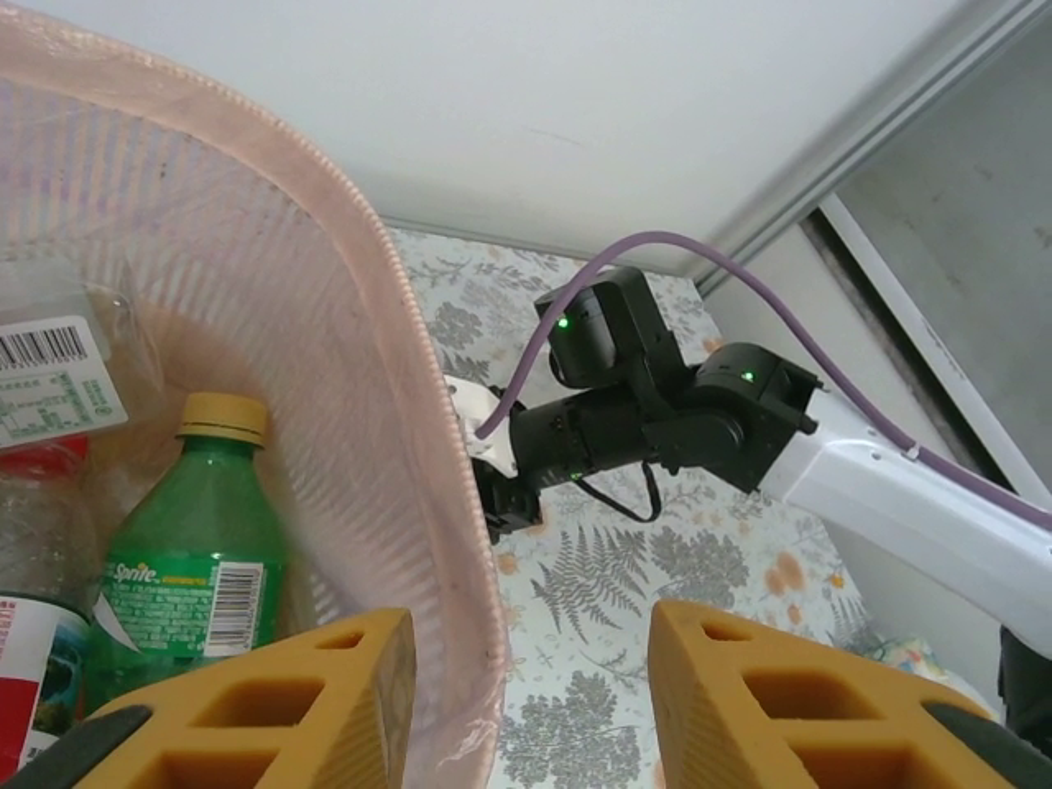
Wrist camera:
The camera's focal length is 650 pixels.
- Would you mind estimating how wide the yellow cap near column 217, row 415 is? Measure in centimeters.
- I'd say 1.6 cm.
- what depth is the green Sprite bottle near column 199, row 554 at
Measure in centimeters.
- Roughly 22.1 cm.
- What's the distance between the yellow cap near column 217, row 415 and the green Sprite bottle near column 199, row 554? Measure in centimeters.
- Approximately 5.3 cm.
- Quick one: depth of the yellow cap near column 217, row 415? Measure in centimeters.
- 24.5 cm from the camera.
